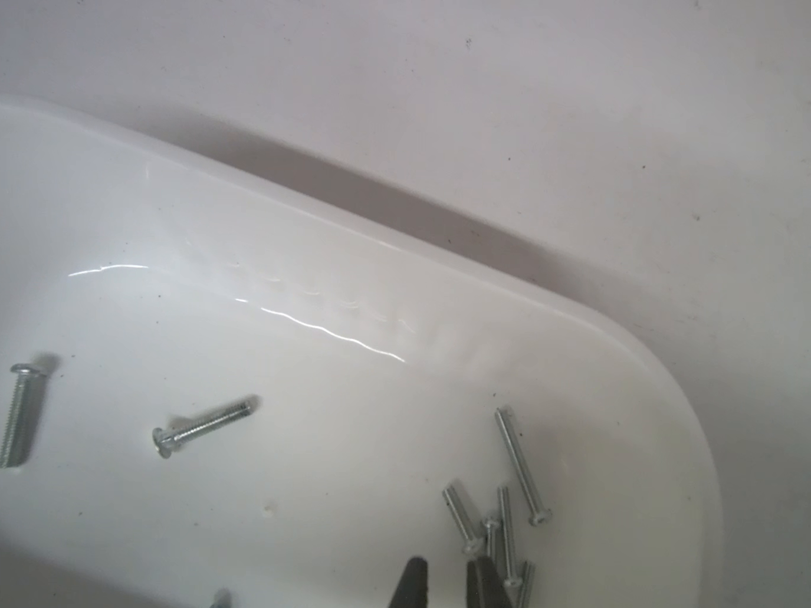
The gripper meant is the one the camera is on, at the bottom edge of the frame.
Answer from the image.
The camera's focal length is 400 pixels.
Operator: Describe the move, relative to the hand, that would put the fingertips at the small silver-grey metal screw seen at (21, 414). Give it in meters. Leave out the unit. Count right and up and forward as positive.
Robot: -0.153, +0.005, +0.054
Operator: How far do I need to slide sideways to line up with the thin screw seen at (540, 514), in meters? Leave out the unit. Positive means right.
Robot: +0.038
Operator: What's the depth of the thin screw seen at (540, 514) in this frame, in meters? Leave out the unit.
Robot: 0.158
